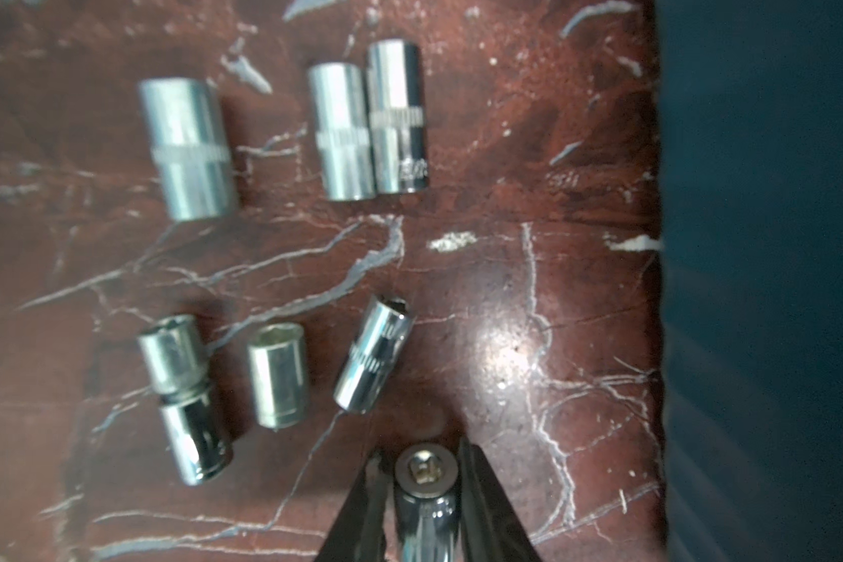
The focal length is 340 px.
gripper tip distance to the chrome socket seen at 421,474: 0.6cm
